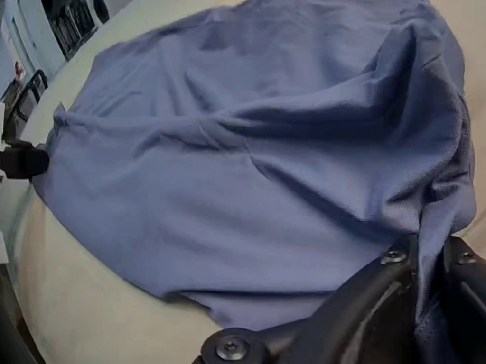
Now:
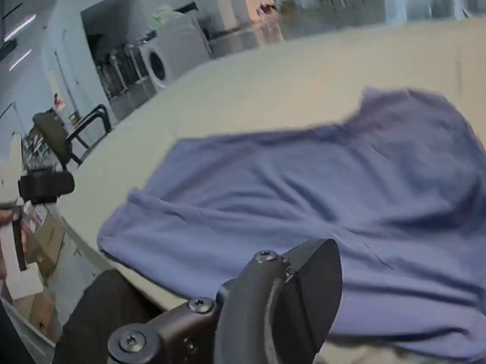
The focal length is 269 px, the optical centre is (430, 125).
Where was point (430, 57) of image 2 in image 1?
out of view
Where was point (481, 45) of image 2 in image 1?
out of view
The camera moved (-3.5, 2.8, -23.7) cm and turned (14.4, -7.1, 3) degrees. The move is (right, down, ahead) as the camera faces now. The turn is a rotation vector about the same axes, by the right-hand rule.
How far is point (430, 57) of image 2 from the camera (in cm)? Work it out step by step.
Match in image 1: out of view, so can't triangulate
Depth by eye ≈ 67.4 cm
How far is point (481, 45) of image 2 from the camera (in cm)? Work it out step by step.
Match in image 1: out of view, so can't triangulate
Depth by eye ≈ 72.0 cm
